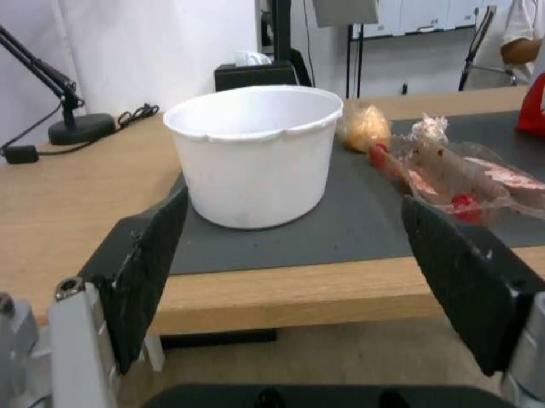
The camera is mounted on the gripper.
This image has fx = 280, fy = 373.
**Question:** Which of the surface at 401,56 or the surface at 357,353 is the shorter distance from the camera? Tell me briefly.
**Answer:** Going with the surface at 357,353.

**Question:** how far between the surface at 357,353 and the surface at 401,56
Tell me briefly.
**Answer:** Looks like 265cm.

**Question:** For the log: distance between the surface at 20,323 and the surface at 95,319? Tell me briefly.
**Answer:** 2cm

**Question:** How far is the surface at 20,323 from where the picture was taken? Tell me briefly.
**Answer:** I'd estimate 7cm.

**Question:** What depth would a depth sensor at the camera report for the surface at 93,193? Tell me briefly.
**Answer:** Depth: 44cm.

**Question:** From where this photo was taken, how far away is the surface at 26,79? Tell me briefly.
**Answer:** Close to 77cm.

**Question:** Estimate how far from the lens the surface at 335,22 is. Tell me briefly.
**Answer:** It's roughly 191cm from the lens.

